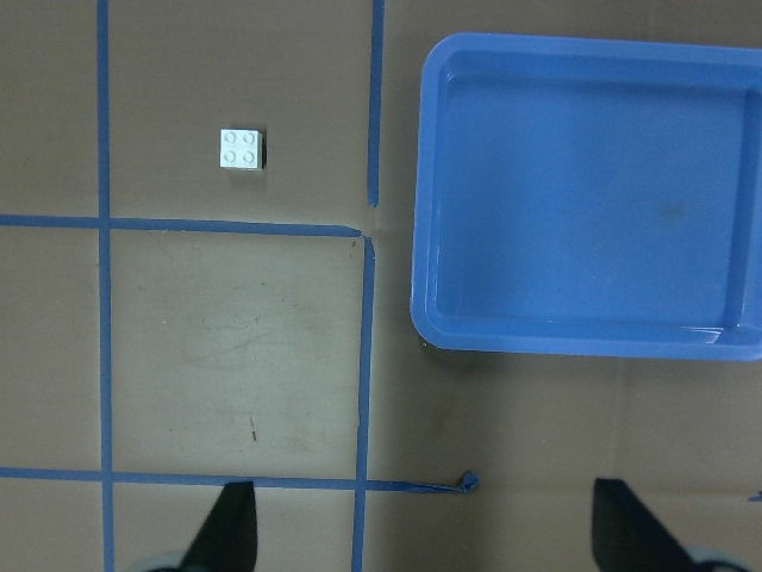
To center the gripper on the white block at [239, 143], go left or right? left
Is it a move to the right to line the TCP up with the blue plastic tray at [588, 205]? yes
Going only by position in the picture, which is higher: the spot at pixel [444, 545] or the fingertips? the fingertips
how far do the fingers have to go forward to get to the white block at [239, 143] 33.3cm
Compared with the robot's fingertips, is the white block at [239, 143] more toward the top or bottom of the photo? top
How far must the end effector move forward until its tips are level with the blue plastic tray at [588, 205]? 35.5cm
